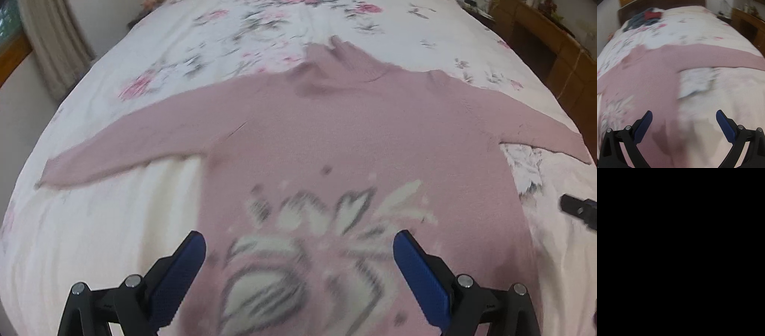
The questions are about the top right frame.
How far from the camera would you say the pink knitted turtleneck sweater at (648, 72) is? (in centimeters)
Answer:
30.4 cm
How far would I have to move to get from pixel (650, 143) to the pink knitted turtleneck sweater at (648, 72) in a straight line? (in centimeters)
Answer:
25.8 cm
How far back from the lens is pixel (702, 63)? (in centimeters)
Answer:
28.1 cm
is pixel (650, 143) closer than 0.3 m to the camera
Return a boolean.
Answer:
true
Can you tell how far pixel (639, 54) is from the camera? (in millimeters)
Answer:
400 mm
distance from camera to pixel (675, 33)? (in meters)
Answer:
0.461 m
